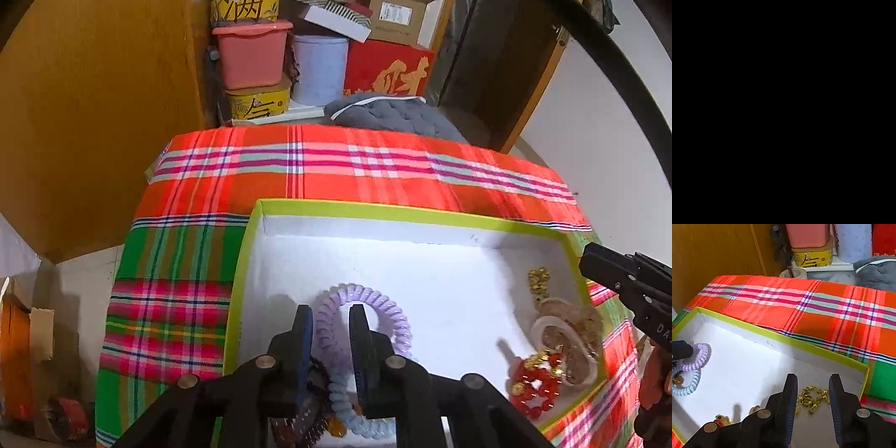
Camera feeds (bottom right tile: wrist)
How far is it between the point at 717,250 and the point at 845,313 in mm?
645

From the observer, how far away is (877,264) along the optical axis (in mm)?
658

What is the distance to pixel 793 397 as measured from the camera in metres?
0.096

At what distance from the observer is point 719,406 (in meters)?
0.185

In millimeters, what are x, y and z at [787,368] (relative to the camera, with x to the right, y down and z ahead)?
(3, 36, 195)

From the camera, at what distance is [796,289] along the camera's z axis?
287 mm

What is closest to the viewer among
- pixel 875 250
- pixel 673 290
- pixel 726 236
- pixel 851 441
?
pixel 851 441

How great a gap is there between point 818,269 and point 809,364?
2.467 ft

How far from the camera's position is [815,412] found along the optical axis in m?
0.157

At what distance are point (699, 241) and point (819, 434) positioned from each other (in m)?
0.800

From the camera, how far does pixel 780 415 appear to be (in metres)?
0.081

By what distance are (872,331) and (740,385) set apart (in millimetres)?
173

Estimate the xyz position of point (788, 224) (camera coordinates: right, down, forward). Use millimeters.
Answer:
(3, -515, 711)

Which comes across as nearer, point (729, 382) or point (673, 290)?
point (729, 382)

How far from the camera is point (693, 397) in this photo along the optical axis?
200mm

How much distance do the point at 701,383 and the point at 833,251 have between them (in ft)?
2.928

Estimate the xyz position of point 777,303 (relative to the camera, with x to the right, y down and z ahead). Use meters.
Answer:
(-0.011, -0.050, 0.275)

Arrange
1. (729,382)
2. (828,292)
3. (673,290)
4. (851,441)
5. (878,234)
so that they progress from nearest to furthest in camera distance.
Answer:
(851,441) → (729,382) → (828,292) → (878,234) → (673,290)

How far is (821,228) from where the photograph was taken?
2.308 feet

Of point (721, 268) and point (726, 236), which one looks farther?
point (721, 268)

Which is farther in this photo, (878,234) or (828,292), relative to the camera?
(878,234)

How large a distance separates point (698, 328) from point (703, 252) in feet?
1.859

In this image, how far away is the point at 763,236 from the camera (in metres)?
0.629
